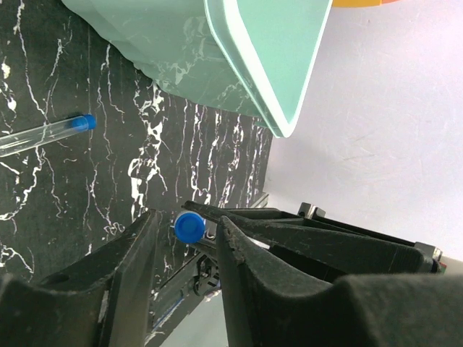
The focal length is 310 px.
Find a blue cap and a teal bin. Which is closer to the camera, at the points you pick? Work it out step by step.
Blue cap: pixel (189, 228), depth ≈ 13.6 cm
Teal bin: pixel (223, 50), depth ≈ 15.8 cm
Depths: 13.6 < 15.8
Closer: blue cap
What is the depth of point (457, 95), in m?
0.609
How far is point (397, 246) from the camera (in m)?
0.145
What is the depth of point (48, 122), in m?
0.238
